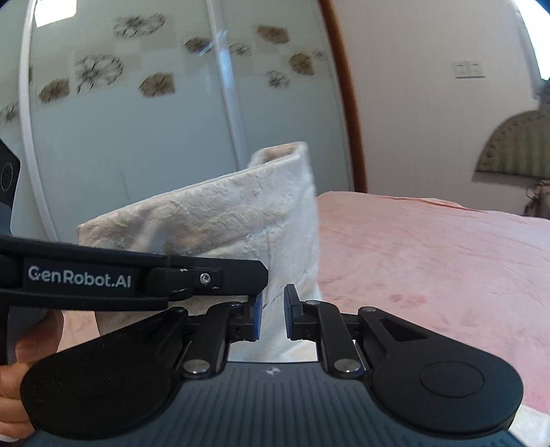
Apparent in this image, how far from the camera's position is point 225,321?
84 mm

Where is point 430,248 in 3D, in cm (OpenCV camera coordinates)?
(29.3, 2.7, 42.7)

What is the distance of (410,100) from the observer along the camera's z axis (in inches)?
47.53

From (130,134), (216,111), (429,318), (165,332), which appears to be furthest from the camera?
(216,111)

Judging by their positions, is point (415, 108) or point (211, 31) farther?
point (415, 108)

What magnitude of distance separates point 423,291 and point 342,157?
1.34 metres

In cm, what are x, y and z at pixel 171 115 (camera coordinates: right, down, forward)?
(-39.3, -44.1, 82.1)

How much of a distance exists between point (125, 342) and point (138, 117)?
925 mm

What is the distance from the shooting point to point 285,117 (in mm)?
1191

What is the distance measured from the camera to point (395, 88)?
124.2 cm

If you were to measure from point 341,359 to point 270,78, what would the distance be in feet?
4.30

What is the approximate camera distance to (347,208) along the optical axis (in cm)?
68.9

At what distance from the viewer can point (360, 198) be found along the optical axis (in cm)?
74.9

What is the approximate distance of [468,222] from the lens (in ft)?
1.55

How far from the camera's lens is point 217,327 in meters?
0.08

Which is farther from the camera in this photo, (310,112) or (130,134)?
(310,112)

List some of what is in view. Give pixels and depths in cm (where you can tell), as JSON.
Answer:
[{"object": "pink bed", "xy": [430, 258], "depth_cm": 39.9}, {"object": "sliding wardrobe door", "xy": [138, 120], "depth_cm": 74.2}, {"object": "pants", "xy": [241, 213]}]

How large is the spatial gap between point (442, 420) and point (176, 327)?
8.1cm
